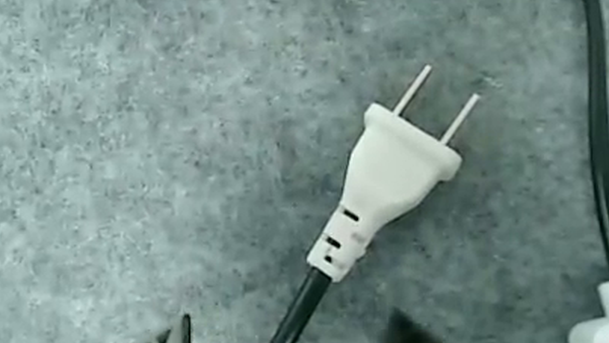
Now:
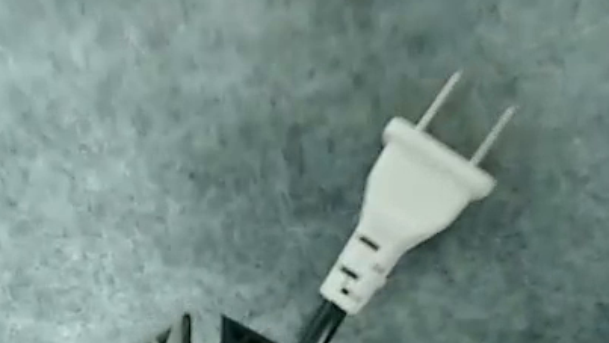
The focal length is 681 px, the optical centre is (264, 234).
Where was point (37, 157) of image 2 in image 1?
[62, 150]
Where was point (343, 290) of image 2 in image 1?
[327, 258]
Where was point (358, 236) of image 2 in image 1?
[341, 209]
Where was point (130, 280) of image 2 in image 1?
[139, 258]
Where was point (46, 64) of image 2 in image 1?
[73, 70]
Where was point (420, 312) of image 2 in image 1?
[400, 286]
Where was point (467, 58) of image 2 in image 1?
[439, 58]
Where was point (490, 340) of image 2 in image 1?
[465, 313]
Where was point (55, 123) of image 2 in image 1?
[79, 119]
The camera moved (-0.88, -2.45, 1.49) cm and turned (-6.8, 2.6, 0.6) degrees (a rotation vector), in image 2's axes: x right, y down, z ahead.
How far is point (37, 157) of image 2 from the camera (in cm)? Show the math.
Same point in image 1: (62, 150)
Lens distortion: small
Corrected for the turn = (62, 150) rotated by (6.8, -2.6, -0.6) degrees = (22, 67)
Parallax in y = 67 − 157 = -90 px
Pixels from centre = 67 − 234 = -167 px
Depth = (focal length × move down − pixels from centre × move ahead) ÷ parallax = (681 × (-2.45) − (-167) × 1.49) ÷ (-90) = (-1668.45 − (-248.83)) ÷ (-90) = -1419.62 ÷ (-90) = 15.8 cm
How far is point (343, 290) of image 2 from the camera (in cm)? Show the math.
Same point in image 1: (327, 258)
Lens distortion: small
Corrected for the turn = (327, 258) rotated by (6.8, -2.6, -0.6) degrees = (296, 177)
Parallax in y = 177 − 290 = -113 px
Pixels from centre = 177 − 234 = -57 px
Depth = (focal length × move down − pixels from centre × move ahead) ÷ parallax = (681 × (-2.45) − (-57) × 1.49) ÷ (-113) = (-1668.45 − (-84.93)) ÷ (-113) = -1583.52 ÷ (-113) = 14.0 cm
